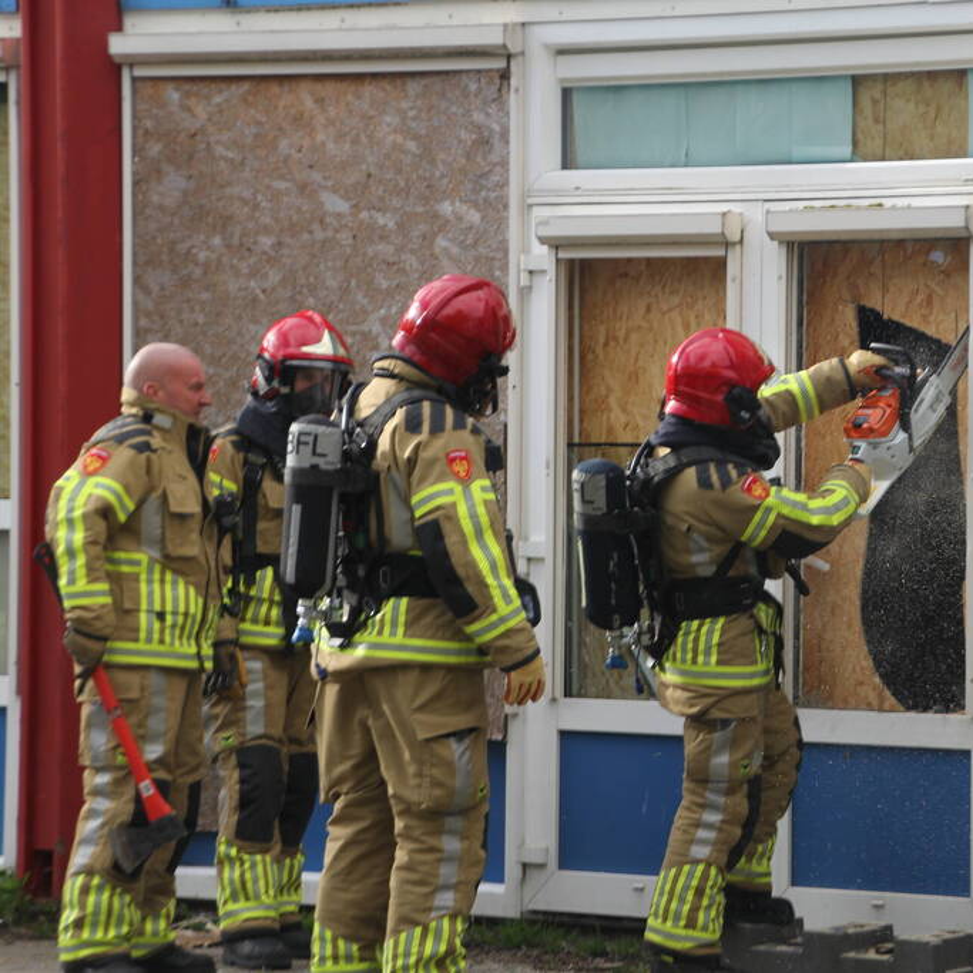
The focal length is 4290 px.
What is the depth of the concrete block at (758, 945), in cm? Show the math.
Edges: (722, 940), (803, 940)
True size ≈ 27.9 cm
Size in pixels = 803 − 722 = 81 px
Distance from the camera = focal length × true size / size in pixels = 4290 × 27.9 / 81 = 1477.7 cm
